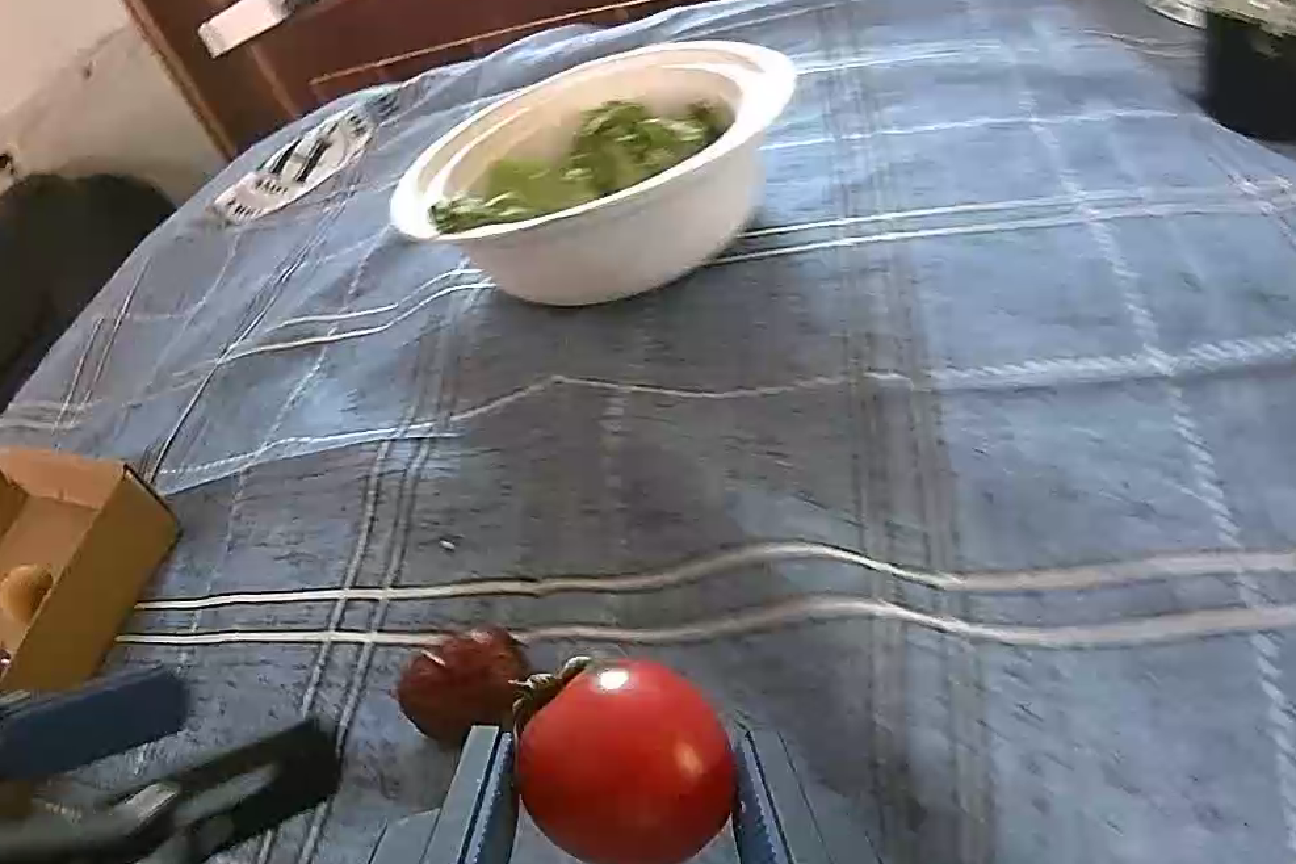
Which object has the greater depth, the cloth or the red tomato seen at (623, 762)? Answer: the cloth
In this image, is the red tomato seen at (623, 762) narrower than 8cm? Write 1 for yes and 0 for no. Answer: 1
In this picture, how far from the camera is the cardboard tray? Answer: roughly 34cm
